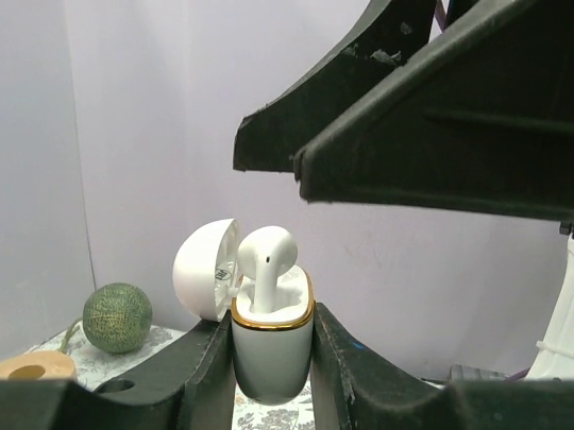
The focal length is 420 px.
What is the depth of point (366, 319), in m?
0.744
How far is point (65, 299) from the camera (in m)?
0.844
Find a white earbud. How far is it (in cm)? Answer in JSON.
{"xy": [268, 252], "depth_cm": 11.4}
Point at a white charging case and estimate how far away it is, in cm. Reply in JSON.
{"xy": [272, 342], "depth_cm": 10.6}
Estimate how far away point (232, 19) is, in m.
0.647
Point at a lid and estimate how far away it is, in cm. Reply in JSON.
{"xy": [204, 268], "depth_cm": 10.3}
